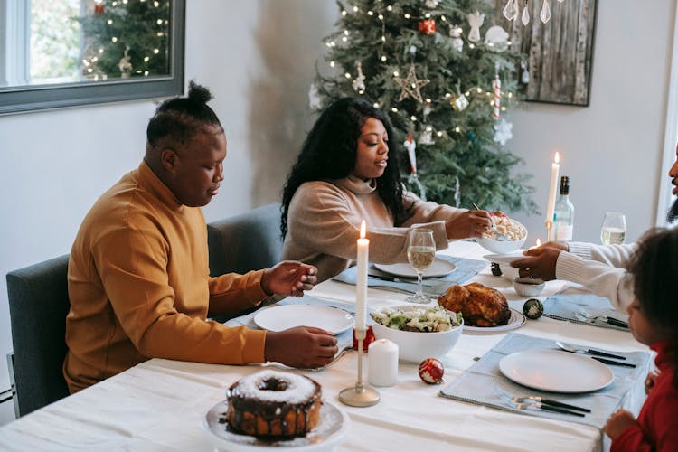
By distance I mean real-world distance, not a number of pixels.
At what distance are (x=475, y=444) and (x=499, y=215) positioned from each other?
1305 millimetres

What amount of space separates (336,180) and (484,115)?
5.05 feet

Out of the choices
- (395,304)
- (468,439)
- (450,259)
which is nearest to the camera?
(468,439)

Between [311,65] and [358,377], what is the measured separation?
3.49m

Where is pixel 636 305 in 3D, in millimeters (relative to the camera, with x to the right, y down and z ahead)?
(476, 126, 1280)

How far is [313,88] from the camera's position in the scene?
14.1 feet

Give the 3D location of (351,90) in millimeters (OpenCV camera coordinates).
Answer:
(63, -701, 4156)

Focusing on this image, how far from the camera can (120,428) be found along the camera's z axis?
53.4 inches

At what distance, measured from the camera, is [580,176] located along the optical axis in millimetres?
4578

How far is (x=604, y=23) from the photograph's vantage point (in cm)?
434

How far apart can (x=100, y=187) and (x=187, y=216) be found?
156 cm

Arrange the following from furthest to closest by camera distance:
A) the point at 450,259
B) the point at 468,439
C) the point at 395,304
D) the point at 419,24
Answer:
the point at 419,24, the point at 450,259, the point at 395,304, the point at 468,439

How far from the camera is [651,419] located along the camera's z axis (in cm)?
127

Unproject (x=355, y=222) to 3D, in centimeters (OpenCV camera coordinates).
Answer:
(5, -1, 259)

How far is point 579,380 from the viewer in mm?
1619

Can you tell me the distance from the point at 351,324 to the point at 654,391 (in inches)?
30.3

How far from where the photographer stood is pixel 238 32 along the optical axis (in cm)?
415

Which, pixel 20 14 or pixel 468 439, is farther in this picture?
pixel 20 14

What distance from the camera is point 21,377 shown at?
1804mm

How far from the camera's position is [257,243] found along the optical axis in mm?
2697

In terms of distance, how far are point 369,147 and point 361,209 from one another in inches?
8.5

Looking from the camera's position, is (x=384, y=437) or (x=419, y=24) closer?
(x=384, y=437)

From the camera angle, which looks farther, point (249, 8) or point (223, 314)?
point (249, 8)
